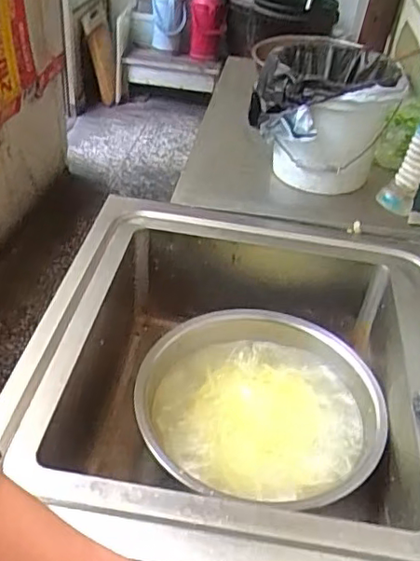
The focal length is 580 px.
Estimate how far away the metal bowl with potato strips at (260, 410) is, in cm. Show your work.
Edge pixels: (134, 408), (387, 408)
Actual size: about 36.9 cm
Size in pixels = 387 - 134 = 253 px
Depth = focal length * actual size / size in pixels = 580 * 36.9 / 253 = 84.6 cm
